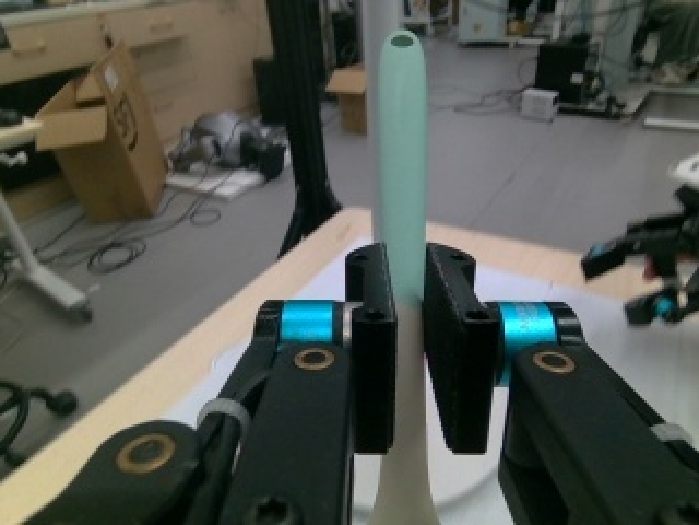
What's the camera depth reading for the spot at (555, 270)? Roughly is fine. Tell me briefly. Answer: It's 0.6 meters away.
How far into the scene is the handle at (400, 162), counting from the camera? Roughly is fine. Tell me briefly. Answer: Around 0.1 meters.
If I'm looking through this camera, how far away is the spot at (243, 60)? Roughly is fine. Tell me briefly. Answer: Depth: 3.1 meters.
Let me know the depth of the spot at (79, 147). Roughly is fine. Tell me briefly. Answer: About 2.0 meters from the camera.
